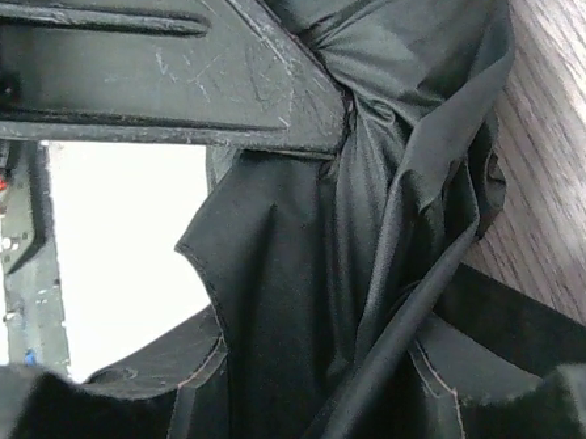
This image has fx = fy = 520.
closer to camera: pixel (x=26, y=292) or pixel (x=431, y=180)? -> pixel (x=431, y=180)
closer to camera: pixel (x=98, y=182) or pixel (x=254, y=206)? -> pixel (x=254, y=206)
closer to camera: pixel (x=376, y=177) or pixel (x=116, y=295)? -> pixel (x=376, y=177)
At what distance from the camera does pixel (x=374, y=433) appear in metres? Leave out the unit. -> 0.105
